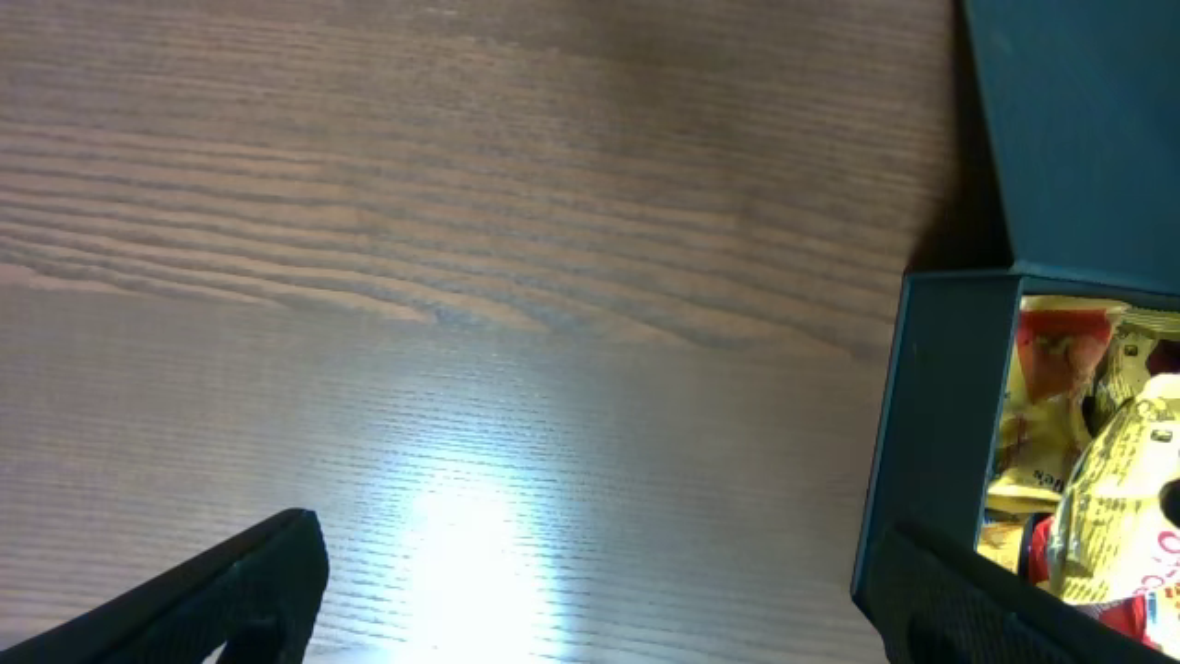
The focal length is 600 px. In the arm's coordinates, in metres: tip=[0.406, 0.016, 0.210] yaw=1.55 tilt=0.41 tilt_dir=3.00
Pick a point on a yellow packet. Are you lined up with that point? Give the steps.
Yellow packet: at (1112, 537)
Where the gripper would land: (571, 375)
Offset right in the image ≈ 0.233 m
Offset up in the image ≈ -0.061 m
Image right, in the arm's axes = (cos(yaw), sin(yaw)) = (cos(1.55), sin(1.55)) = (0.021, 1.000)
Image up, in the arm's axes = (-sin(yaw), cos(yaw)) = (-1.000, 0.021)
Move = offset right × image right + offset up × image up = 0.233 × (0.021, 1.000) + (-0.061) × (-1.000, 0.021) = (0.066, 0.232) m
New position = tip + move = (0.406, 0.016) + (0.066, 0.232) = (0.472, 0.248) m
Distance to move = √(0.066² + 0.232²) = 0.241 m
Lined up (within 0.02 m)? 0.241 ≥ 0.02, so no
